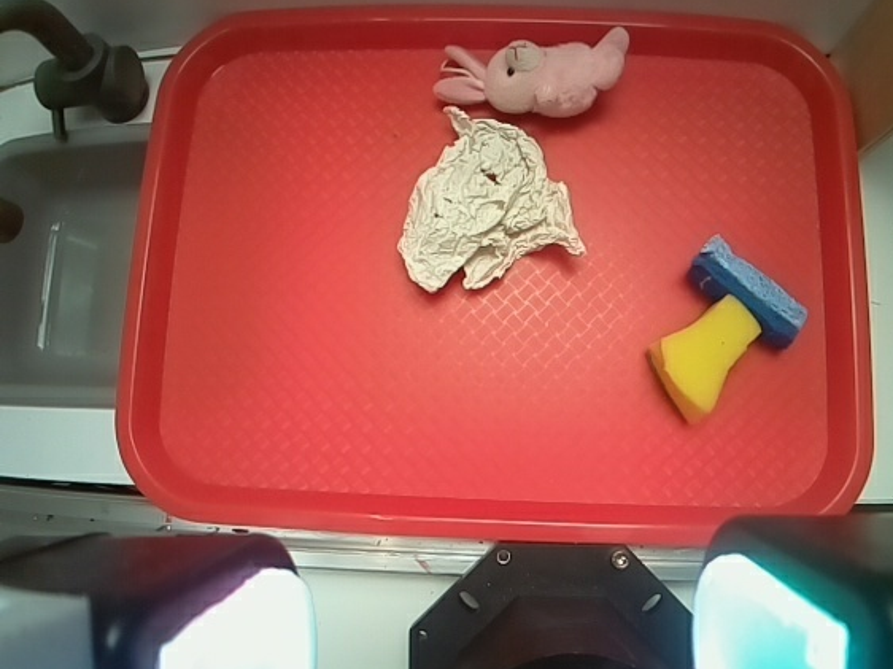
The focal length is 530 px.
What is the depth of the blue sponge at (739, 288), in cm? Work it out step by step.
Physical span ~ 6.4 cm
Edge pixels: (698, 254), (796, 335)
Span in pixels = sqrt((796 - 698)**2 + (335 - 254)**2) = 127 px
Distance = focal length * physical span / span in pixels = 530 * 6.4 / 127 = 26.7 cm
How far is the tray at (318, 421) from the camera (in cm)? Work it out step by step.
Physical span ~ 40.1 cm
Edge pixels: (134, 265), (865, 284)
Span in pixels = sqrt((865 - 134)**2 + (284 - 265)**2) = 731 px
Distance = focal length * physical span / span in pixels = 530 * 40.1 / 731 = 29.1 cm
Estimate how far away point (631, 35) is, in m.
0.296
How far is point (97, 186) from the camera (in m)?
0.304
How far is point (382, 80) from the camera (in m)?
0.306
